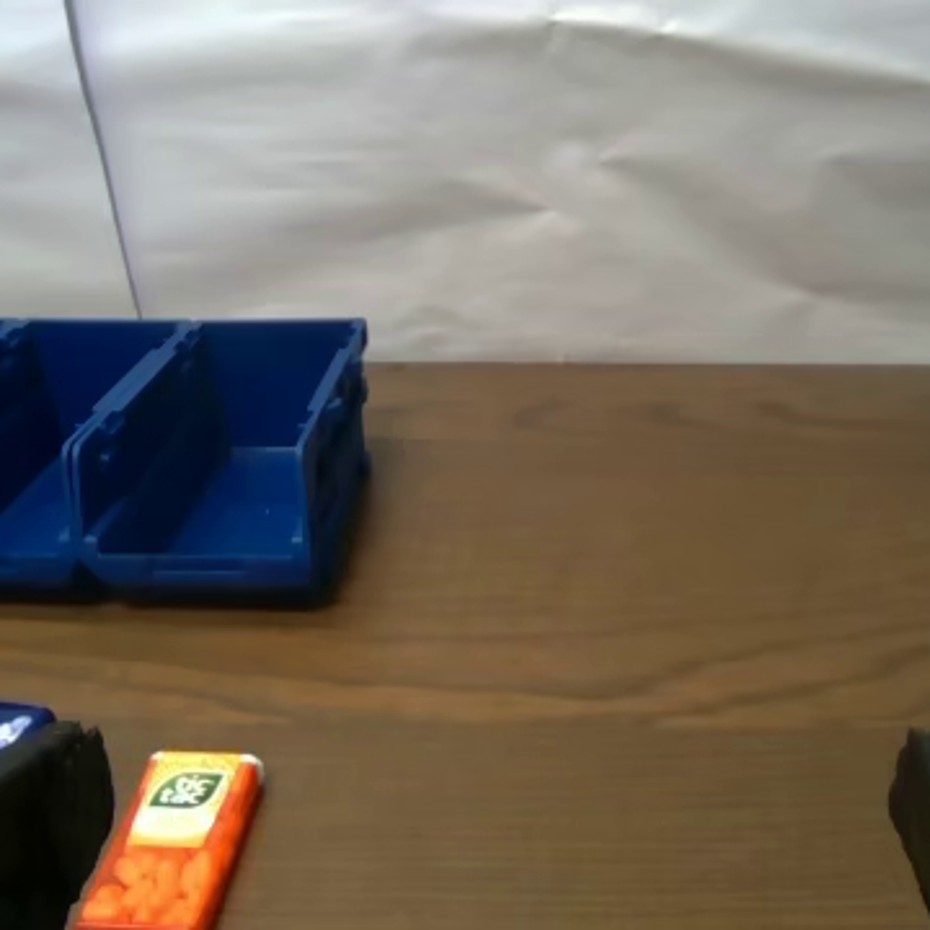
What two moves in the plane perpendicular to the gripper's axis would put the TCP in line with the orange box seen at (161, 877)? 10.7 centimetres left and 15.3 centimetres down
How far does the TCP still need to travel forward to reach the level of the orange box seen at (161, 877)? 9.0 centimetres
